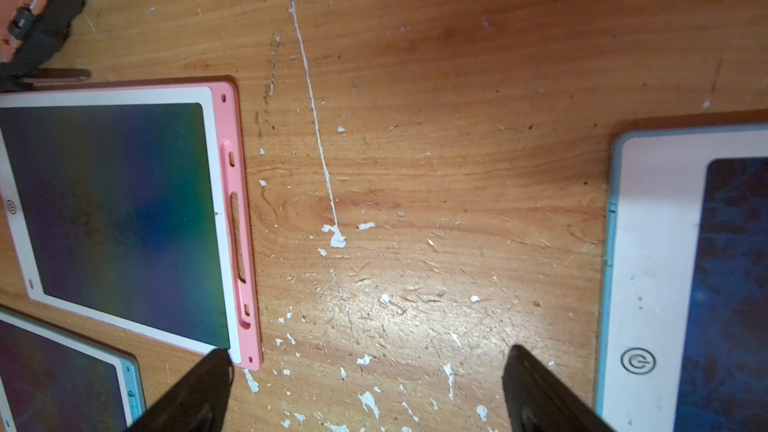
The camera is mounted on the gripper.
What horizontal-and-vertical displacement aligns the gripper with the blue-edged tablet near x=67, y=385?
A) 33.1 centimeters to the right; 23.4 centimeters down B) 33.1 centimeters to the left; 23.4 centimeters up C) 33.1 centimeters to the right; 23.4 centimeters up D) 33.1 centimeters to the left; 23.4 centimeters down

D) 33.1 centimeters to the left; 23.4 centimeters down

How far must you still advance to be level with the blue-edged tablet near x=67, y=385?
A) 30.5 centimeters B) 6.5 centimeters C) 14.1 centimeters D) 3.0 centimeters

C) 14.1 centimeters

